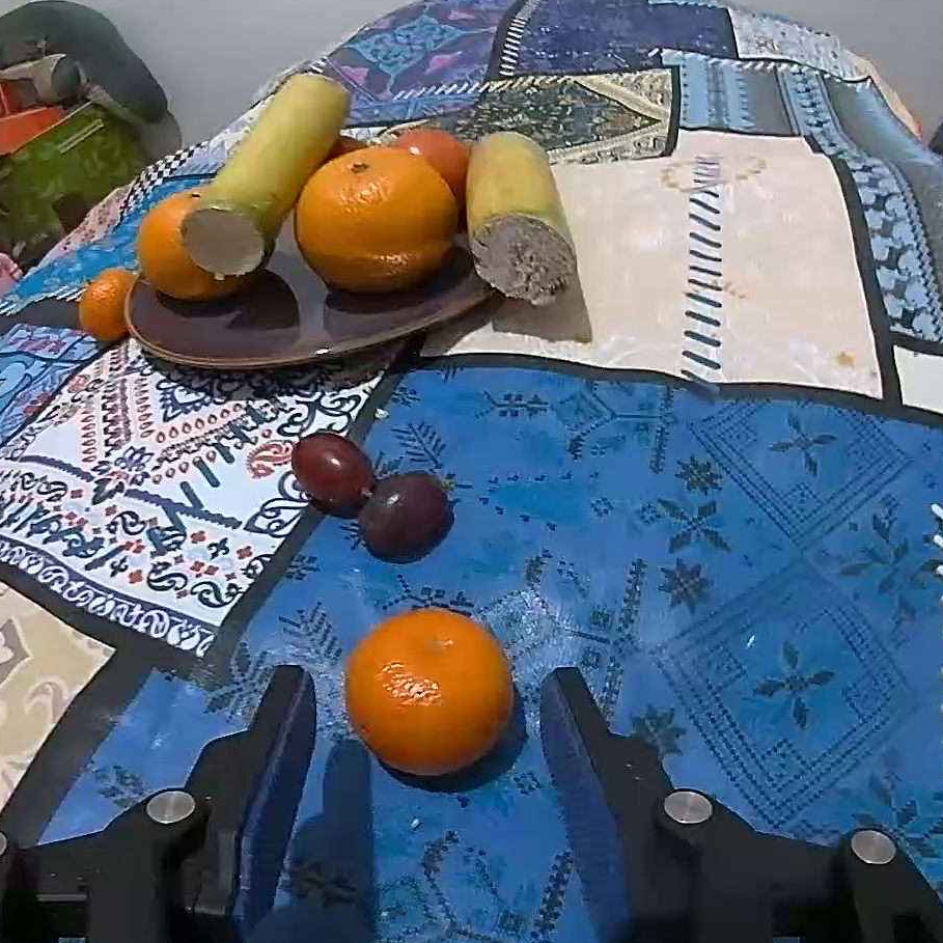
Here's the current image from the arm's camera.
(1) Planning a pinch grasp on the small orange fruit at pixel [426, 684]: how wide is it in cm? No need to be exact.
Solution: roughly 3 cm
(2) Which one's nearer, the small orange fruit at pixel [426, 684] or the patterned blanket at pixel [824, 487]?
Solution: the small orange fruit
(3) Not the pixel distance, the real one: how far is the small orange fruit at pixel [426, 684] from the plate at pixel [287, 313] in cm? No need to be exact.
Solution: roughly 20 cm
